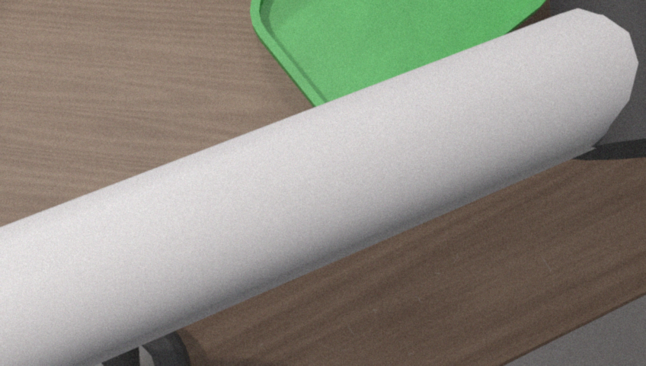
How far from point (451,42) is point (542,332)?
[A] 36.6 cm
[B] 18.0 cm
[B]

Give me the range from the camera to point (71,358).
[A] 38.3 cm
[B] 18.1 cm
[A]

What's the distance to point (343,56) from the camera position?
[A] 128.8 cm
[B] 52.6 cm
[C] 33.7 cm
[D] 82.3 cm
[D]

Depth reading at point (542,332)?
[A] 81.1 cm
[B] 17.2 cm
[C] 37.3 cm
[A]

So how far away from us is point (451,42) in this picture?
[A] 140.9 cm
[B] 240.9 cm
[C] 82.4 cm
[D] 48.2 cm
[C]

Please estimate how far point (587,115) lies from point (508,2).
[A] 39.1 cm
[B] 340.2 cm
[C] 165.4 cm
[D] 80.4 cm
[A]

